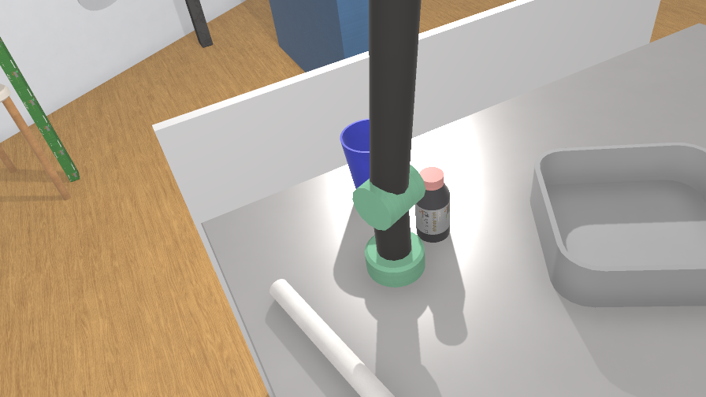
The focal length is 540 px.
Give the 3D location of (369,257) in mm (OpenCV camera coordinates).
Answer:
(20, 72, 649)

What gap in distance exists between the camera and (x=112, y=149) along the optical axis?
2.228 meters

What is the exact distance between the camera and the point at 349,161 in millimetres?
728

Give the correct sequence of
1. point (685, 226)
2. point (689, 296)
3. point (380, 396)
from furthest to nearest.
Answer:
1. point (685, 226)
2. point (689, 296)
3. point (380, 396)

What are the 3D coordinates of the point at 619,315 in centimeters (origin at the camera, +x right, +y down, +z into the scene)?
(29.2, 12.8, 58.7)

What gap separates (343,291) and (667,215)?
42.4 centimetres

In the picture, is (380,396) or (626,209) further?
(626,209)

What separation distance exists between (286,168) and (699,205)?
613mm

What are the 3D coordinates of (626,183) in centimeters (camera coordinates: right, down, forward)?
(37.5, -2.1, 73.8)

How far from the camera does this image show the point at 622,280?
1.856 feet

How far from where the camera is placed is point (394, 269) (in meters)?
0.631

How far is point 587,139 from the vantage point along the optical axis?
82.4 cm

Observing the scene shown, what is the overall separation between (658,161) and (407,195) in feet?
1.232

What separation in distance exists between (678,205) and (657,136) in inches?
6.27

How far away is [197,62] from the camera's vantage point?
275.4 cm

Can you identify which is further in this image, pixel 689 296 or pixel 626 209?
pixel 626 209

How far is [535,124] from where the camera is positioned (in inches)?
34.21

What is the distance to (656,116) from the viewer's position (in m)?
0.846

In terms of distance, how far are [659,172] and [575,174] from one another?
109mm

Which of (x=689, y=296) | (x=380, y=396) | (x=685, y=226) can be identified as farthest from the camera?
(x=685, y=226)

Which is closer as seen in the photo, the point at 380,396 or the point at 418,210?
the point at 380,396

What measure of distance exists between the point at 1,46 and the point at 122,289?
34.78 inches

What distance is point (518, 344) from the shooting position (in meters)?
0.575
